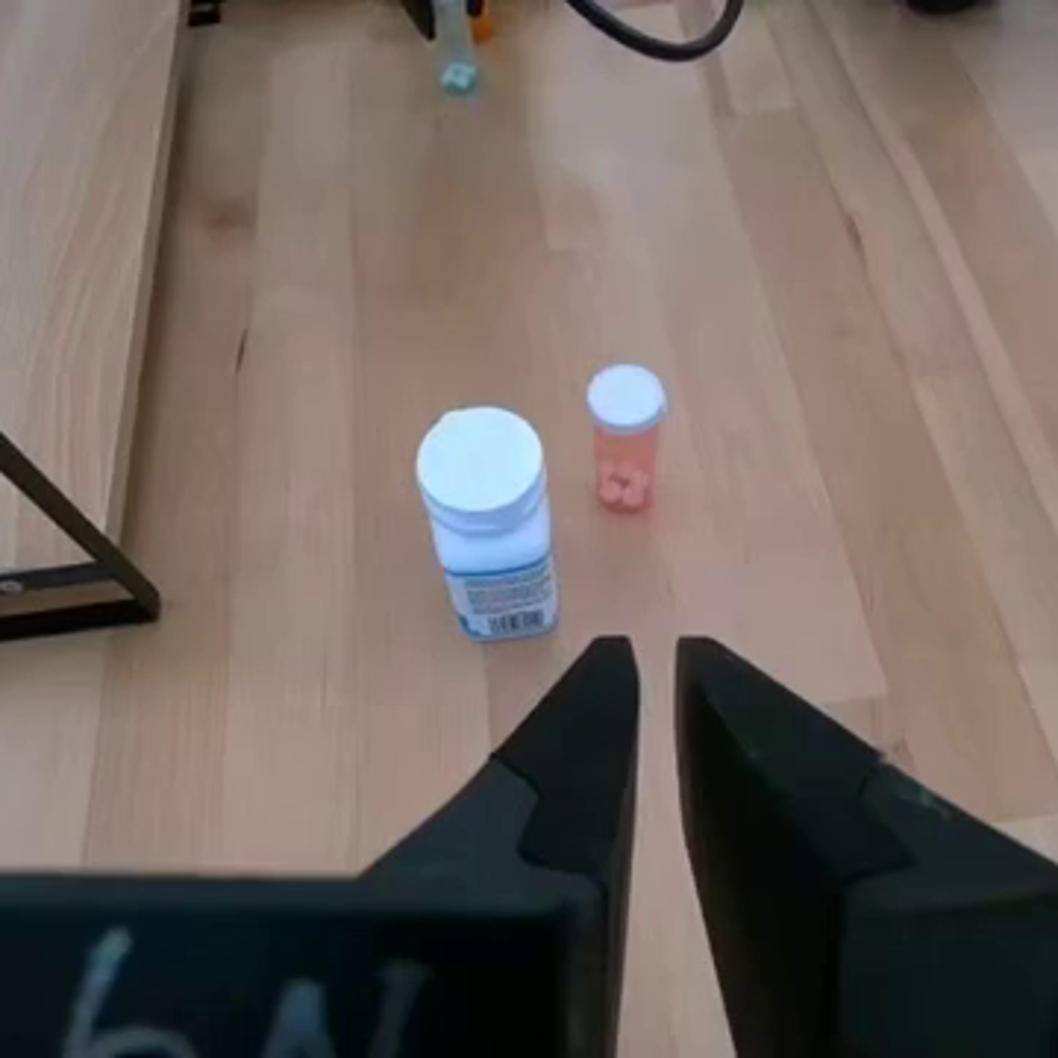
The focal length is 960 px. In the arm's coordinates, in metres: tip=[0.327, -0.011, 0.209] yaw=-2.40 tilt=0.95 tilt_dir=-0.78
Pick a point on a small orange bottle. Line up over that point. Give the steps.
Small orange bottle: pixel (624, 442)
Going straight down, the gripper lands at: (643, 976)
Gap right in the image: about 0.001 m
Gap up in the image: about 0.163 m
Image right, in the arm's axes = (cos(yaw), sin(yaw)) = (cos(-2.40), sin(-2.40)) = (-0.737, -0.675)
Image up, in the arm's axes = (-sin(yaw), cos(yaw)) = (0.675, -0.737)
Move = gap right * image right + gap up * image up = 0.001 * (-0.737, -0.675) + 0.163 * (0.675, -0.737) = (0.109, -0.121) m
Target = tip + move = (0.327, -0.011) + (0.109, -0.121) = (0.436, -0.132) m
Length of the move = sqrt(0.109^2 + (-0.121)^2) = 0.163 m
Lined up before the move (within 0.02 m)? 0.163 >= 0.02, so no
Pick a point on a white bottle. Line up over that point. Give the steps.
White bottle: pixel (489, 518)
Going straight down, the gripper lands at: (643, 976)
Gap right in the image: about -0.040 m
Gap up in the image: about 0.113 m
Image right, in the arm's axes = (cos(yaw), sin(yaw)) = (cos(-2.40), sin(-2.40)) = (-0.737, -0.675)
Image up, in the arm's axes = (-sin(yaw), cos(yaw)) = (0.675, -0.737)
Move = gap right * image right + gap up * image up = -0.040 * (-0.737, -0.675) + 0.113 * (0.675, -0.737) = (0.106, -0.056) m
Target = tip + move = (0.327, -0.011) + (0.106, -0.056) = (0.433, -0.067) m
Length of the move = sqrt(0.106^2 + (-0.056)^2) = 0.120 m
Lined up before the move (within 0.02 m)? 0.120 >= 0.02, so no
